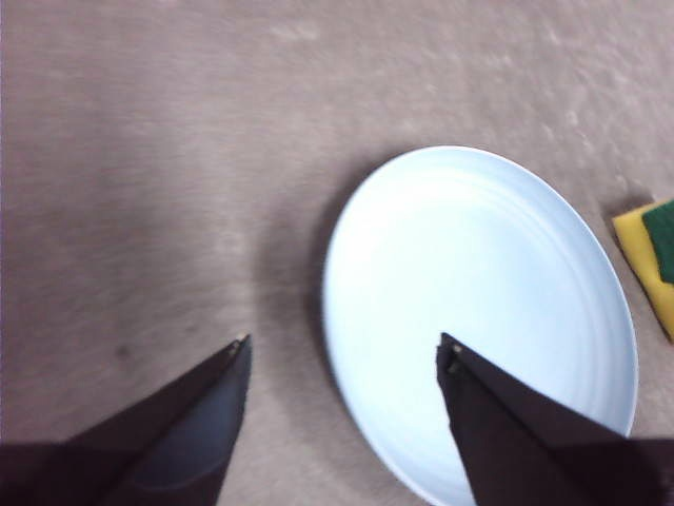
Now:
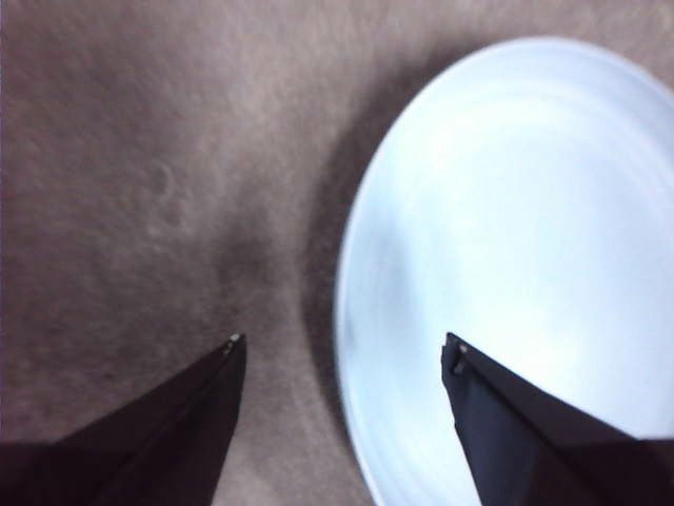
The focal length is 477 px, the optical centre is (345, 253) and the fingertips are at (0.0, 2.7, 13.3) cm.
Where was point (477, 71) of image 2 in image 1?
[415, 162]
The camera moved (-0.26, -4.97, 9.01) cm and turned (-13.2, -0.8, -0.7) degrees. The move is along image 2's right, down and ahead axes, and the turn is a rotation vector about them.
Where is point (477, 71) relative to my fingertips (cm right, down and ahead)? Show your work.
Match in image 1: (415, 162)
Lens distortion: small
Corrected for the turn = (415, 162) rotated by (13.2, 0.8, 0.7) degrees = (429, 41)
Shift in x = 429 - 477 = -48 px
Pixels from centre = 429 - 345 = 84 px
Depth = (focal length * move right - pixels from centre * move ahead) / shift = (477 * (-0.26) - 84 * 9.01) / (-48) = (-124.02 - 756.84) / (-48) = -880.86 / (-48) = 18.4 cm
Right of the camera = (x - centre x) * depth / focal length = (477 - 345) * 18.4 / 477 = 5.1 cm
Down from the camera = (y - centre y) * depth / focal length = (71 - 253) * 18.4 / 477 = -7.0 cm
From the fingertips = (right, down, depth) - fingertips = (5.1, -7.0, 18.4) - (0.0, 2.7, 13.3) = (5.1, -9.7, 5.1) cm
Between the fingers? no
